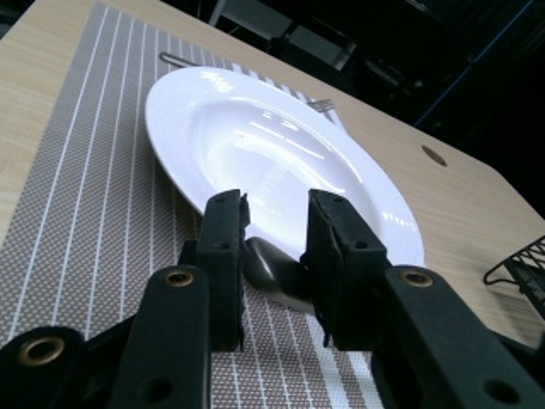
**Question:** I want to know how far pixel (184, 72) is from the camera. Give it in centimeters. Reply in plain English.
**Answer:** From the lens, pixel (184, 72) is about 26.0 centimeters away.

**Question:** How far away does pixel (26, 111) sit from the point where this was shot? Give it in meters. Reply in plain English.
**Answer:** The distance from the camera to pixel (26, 111) is 0.202 meters.

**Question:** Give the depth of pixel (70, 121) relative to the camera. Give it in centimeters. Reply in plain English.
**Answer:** From the viewpoint of this photo, pixel (70, 121) is 21.6 centimeters away.

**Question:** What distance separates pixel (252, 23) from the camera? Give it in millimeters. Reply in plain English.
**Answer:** Seen from the camera, pixel (252, 23) lies at a depth of 1975 millimeters.

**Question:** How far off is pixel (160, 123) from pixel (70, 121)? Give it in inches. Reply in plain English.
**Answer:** distance from pixel (70, 121) to pixel (160, 123) is roughly 2.4 inches

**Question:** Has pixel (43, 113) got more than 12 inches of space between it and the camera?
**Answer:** No.

